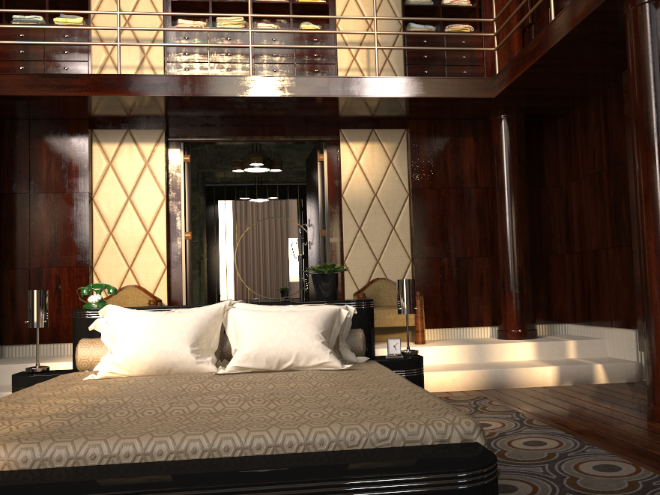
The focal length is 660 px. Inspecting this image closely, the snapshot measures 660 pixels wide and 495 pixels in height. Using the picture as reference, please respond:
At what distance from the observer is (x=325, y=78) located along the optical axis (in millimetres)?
5100

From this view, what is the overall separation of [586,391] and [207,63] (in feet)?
13.3

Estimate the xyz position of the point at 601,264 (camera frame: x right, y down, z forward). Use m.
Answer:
(2.14, 0.14, 5.16)

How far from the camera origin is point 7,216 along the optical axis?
5.43m

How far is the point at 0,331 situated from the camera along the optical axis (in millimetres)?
5352

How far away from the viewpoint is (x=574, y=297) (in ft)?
18.5

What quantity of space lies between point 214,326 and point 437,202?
336 centimetres

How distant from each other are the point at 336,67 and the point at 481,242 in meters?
2.01

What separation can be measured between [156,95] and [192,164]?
2344 mm

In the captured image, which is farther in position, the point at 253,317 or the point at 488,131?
the point at 488,131

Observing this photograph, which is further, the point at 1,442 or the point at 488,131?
the point at 488,131

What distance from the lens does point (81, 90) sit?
492 cm

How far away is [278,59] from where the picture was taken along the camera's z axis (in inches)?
232

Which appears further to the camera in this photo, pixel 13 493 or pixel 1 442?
pixel 1 442

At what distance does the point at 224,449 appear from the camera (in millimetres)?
1531

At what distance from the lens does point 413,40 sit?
6.03 metres

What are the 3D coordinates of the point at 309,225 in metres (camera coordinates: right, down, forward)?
(-0.20, -0.21, 6.52)

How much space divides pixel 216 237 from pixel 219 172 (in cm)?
74

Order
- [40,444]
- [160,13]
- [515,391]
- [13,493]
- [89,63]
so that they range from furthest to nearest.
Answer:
1. [89,63]
2. [160,13]
3. [515,391]
4. [40,444]
5. [13,493]

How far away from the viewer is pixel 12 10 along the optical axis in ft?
16.2

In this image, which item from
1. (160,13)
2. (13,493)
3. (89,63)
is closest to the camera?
(13,493)

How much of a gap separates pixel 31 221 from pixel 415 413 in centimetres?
463

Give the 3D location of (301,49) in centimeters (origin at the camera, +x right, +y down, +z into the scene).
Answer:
(-25, -176, 592)
